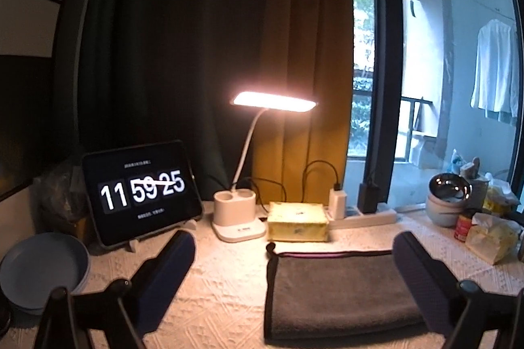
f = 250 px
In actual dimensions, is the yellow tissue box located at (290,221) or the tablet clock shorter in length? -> the yellow tissue box
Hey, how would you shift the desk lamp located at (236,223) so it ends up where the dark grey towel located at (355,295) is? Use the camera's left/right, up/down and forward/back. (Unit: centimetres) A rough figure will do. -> right 21 cm / down 7 cm / back 18 cm
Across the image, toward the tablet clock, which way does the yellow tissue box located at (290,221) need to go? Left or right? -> left
